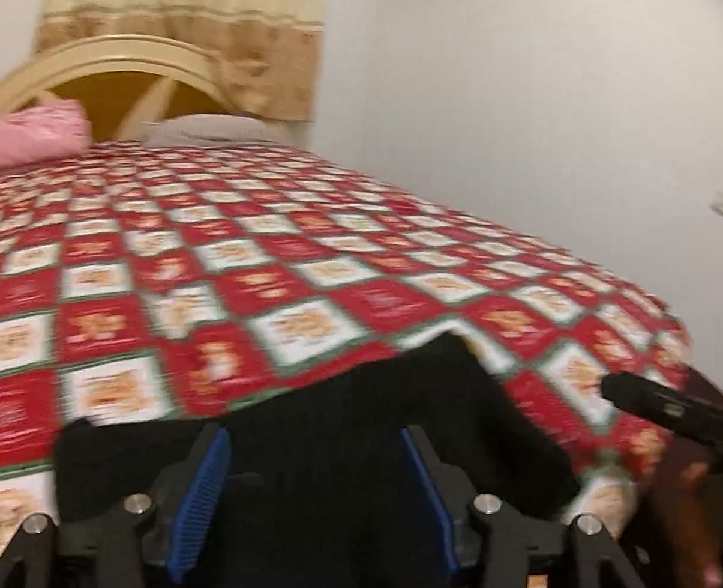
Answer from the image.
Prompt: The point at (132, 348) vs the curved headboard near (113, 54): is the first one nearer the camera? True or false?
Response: True

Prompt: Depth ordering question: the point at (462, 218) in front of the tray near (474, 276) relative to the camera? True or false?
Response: I can't find the tray in this picture.

